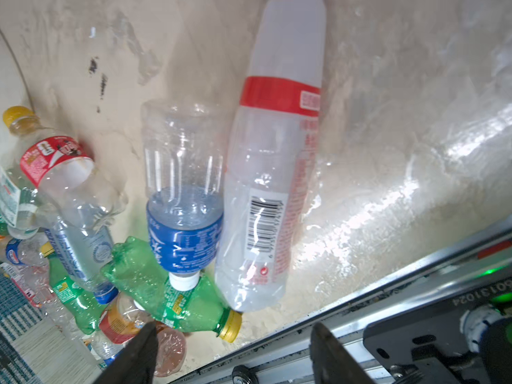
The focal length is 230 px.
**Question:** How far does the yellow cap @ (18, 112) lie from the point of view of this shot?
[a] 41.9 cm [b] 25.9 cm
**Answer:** [b]

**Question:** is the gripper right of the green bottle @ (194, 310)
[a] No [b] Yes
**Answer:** [b]

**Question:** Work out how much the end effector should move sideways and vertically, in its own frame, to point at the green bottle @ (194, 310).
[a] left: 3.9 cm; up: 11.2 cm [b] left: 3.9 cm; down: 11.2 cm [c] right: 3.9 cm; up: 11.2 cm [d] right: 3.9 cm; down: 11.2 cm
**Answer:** [b]

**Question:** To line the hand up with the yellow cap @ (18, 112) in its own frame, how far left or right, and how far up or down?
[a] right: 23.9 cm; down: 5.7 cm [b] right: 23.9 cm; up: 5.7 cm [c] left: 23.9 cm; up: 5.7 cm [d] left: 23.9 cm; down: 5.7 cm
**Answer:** [c]

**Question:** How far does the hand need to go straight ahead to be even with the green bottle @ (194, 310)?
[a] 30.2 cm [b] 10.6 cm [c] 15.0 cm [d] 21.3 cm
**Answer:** [b]

